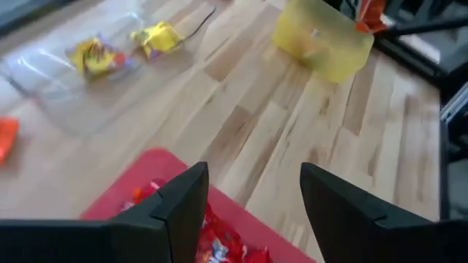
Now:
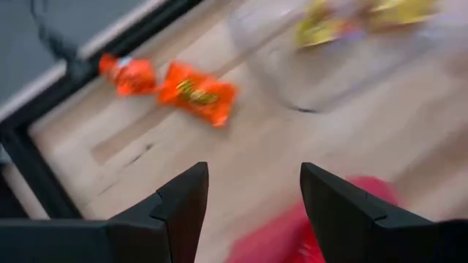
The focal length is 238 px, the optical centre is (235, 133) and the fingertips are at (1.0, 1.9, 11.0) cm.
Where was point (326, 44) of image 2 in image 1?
[113, 73]
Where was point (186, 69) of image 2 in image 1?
out of view
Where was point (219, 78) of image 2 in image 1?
out of view
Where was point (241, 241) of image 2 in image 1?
out of view
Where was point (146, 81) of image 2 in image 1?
out of view
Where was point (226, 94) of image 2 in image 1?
[10, 128]
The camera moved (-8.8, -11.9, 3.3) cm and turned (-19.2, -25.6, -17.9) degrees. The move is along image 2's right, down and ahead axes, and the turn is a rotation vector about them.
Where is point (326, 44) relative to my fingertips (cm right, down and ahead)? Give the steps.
In image 1: (113, 73)
Lens distortion: small
Without the rotation = (113, 73) rotated by (19.2, 25.6, 17.9) degrees = (256, -33)
Shift in y = -33 − 44 = -77 px
Pixels from centre = -33 − 133 = -166 px
Depth = (focal length × move down − pixels from centre × move ahead) ÷ shift = (238 × (-11.9) − (-166) × 3.3) ÷ (-77) = (-2832.2 − (-547.8)) ÷ (-77) = -2284.4 ÷ (-77) = 29.7 cm
Right of the camera = (x − centre x) × depth ÷ focal length = (326 − 235) × 29.7 ÷ 238 = 11.4 cm
Down from the camera = (y − centre y) × depth ÷ focal length = (44 − 133) × 29.7 ÷ 238 = -11.1 cm
Offset = (right, down, depth) − fingertips = (11.4, -11.1, 29.7) − (1.0, 1.9, 11.0) = (10.4, -13.0, 18.7) cm
Between the fingers? no
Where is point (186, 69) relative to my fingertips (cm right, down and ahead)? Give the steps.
In image 1: out of view, so can't triangulate
Depth ≈ 28.8 cm
Right of the camera = (x − centre x) × depth ÷ focal length = (186 − 235) × 28.8 ÷ 238 = -5.9 cm
Down from the camera = (y − centre y) × depth ÷ focal length = (69 − 133) × 28.8 ÷ 238 = -7.7 cm
Offset = (right, down, depth) − fingertips = (-5.9, -7.7, 28.8) − (1.0, 1.9, 11.0) = (-6.9, -9.6, 17.8) cm
Between the fingers? no
